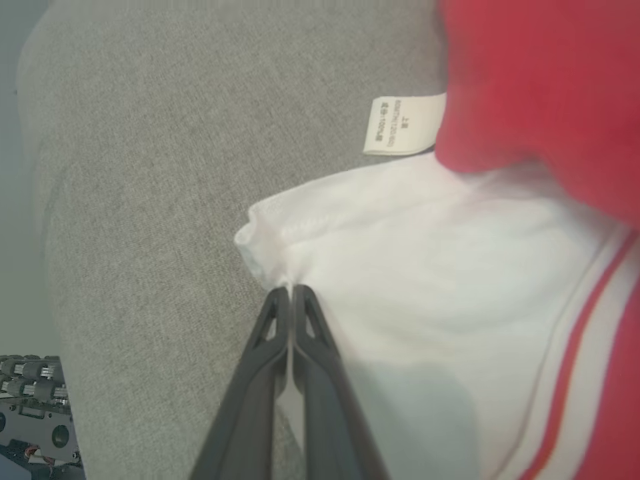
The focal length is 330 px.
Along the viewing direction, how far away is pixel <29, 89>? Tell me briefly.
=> Around 24.2 cm.
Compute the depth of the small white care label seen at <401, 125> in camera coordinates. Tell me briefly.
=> Approximately 13.8 cm.
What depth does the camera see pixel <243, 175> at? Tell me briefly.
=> The camera is 15.1 cm from pixel <243, 175>.
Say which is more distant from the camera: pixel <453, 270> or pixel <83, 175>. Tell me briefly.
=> Probably pixel <83, 175>.
